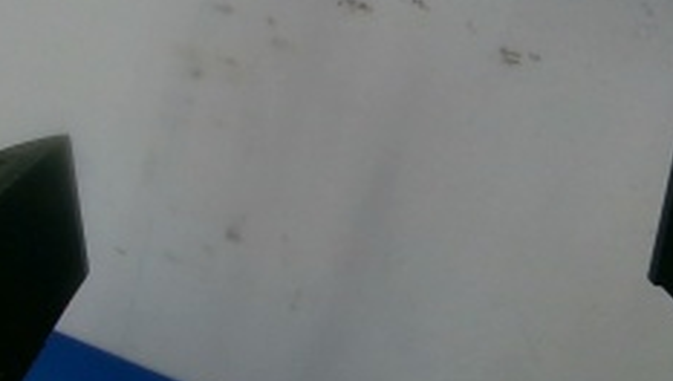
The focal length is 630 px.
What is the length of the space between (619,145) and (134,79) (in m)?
0.21

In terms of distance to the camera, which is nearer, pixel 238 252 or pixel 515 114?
pixel 515 114

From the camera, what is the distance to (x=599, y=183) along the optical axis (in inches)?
10.23

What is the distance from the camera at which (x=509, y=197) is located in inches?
10.49

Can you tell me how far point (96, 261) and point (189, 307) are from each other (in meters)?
0.05

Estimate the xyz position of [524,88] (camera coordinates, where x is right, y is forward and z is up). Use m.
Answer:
(0.077, 0.258, 0.042)

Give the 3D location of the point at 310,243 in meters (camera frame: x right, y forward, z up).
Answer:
(-0.012, 0.284, -0.024)

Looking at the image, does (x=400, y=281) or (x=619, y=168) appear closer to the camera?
(x=619, y=168)

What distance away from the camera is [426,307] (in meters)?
0.28

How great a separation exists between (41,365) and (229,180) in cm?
11.9

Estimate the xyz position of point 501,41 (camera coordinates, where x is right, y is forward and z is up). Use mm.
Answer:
(67, 257, 61)

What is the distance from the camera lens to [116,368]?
0.30 metres

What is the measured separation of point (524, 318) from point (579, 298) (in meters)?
0.02

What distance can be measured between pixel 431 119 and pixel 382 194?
39 millimetres

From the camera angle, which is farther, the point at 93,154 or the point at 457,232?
the point at 93,154

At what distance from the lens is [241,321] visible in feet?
0.97

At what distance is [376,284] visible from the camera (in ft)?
0.92

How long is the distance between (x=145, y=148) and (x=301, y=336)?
0.370 ft

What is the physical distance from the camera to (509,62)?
25.8 cm

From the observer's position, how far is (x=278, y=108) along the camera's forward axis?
27.6 cm

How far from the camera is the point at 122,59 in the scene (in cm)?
28.5
